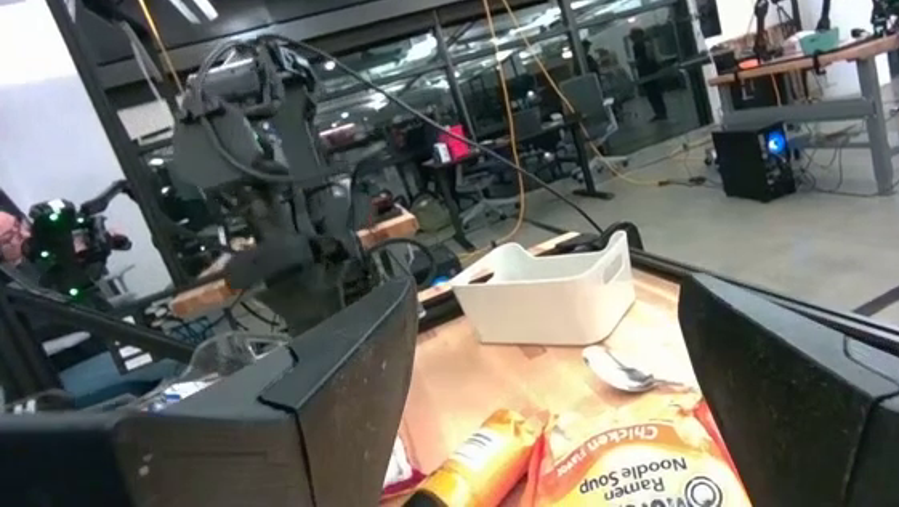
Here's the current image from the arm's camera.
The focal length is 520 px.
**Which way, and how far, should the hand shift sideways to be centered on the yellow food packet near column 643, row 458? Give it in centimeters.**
right by 7.1

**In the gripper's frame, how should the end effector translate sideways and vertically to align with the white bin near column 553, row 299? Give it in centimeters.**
right by 3.4, down by 22.0

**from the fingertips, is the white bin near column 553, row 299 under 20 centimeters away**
No

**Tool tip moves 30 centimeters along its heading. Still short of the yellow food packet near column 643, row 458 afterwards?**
No

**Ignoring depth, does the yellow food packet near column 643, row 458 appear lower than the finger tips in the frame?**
Yes

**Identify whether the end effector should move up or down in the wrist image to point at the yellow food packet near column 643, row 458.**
down

